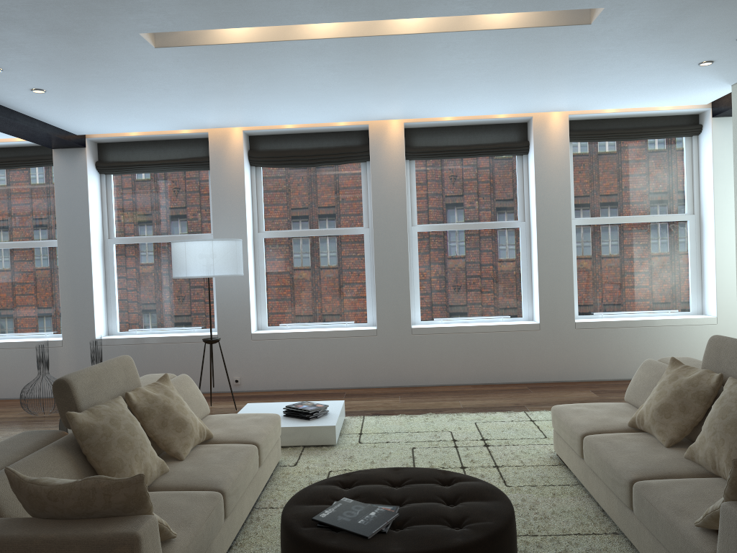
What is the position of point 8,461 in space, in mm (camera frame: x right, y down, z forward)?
(-1490, 768, 2645)

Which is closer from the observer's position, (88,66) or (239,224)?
(88,66)

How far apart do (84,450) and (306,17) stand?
2.80 meters

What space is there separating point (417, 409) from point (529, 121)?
3553 mm

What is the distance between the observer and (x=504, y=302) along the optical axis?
7.56m

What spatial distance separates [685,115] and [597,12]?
12.6 feet

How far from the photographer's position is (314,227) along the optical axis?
766 cm

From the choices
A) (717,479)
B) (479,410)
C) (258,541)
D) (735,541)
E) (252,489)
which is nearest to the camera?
(735,541)

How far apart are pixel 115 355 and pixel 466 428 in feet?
14.1

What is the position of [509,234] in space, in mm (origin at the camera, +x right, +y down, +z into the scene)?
(1669, -497, 7531)

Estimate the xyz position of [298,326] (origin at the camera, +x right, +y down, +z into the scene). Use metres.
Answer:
(-0.84, 0.60, 7.66)

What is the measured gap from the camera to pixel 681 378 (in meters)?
3.65

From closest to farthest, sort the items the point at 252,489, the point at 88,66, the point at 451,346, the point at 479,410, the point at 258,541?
the point at 258,541
the point at 252,489
the point at 88,66
the point at 479,410
the point at 451,346

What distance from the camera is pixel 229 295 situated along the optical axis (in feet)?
24.1

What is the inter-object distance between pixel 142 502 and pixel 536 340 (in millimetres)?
5655

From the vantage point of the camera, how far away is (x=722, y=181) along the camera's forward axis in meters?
7.09

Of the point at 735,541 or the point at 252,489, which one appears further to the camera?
the point at 252,489

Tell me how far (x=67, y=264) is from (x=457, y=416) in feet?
15.8

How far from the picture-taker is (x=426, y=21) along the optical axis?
4.37 meters

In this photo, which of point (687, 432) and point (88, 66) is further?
point (88, 66)

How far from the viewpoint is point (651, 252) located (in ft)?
24.5

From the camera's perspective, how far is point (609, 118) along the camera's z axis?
24.3 feet

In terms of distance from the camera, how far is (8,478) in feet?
7.40
